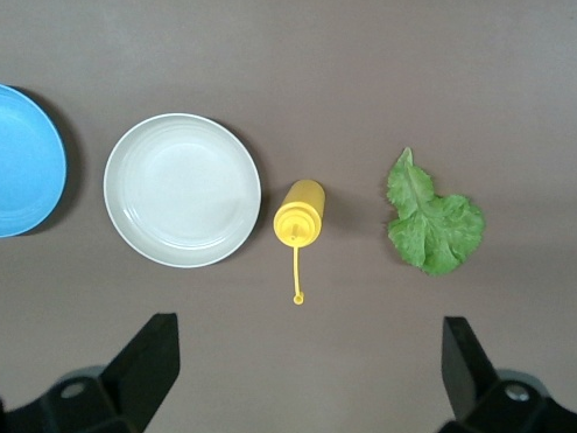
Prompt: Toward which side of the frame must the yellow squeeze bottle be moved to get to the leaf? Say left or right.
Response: right

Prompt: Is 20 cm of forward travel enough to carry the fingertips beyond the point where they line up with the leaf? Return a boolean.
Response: False

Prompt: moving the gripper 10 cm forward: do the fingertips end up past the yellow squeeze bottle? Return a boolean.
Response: False

